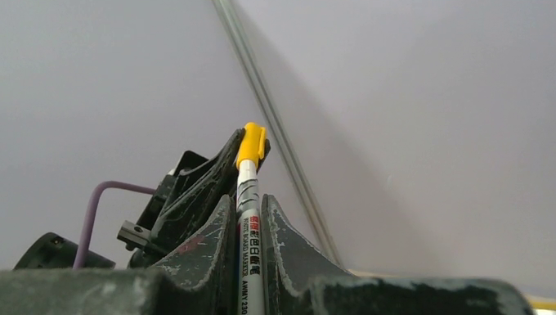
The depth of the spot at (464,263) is 0.744m.
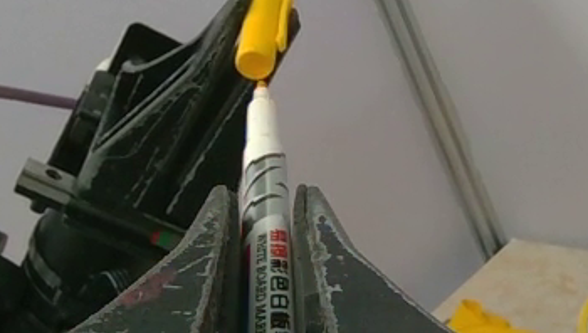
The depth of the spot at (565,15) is 0.772m.
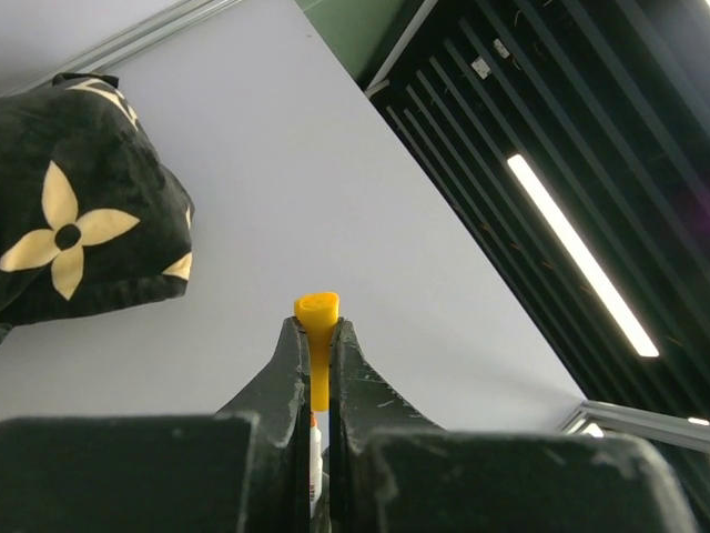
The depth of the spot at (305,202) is 0.839m.
